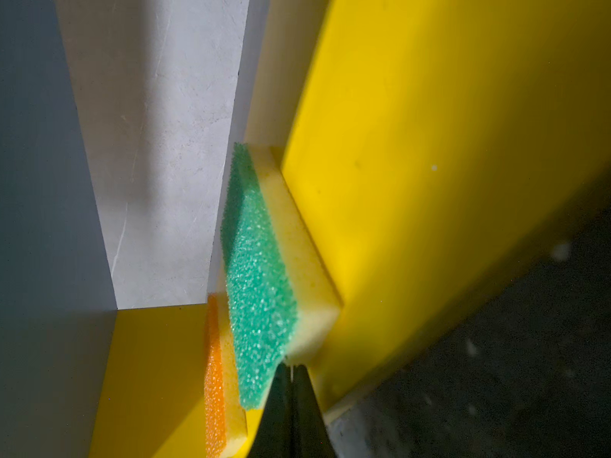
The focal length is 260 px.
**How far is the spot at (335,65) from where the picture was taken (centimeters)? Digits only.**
9.2

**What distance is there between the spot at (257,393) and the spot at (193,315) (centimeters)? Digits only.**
26.4

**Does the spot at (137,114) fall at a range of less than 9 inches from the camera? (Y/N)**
N.

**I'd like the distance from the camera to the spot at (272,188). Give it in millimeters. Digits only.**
122

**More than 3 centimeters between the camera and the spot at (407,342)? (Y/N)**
Y.

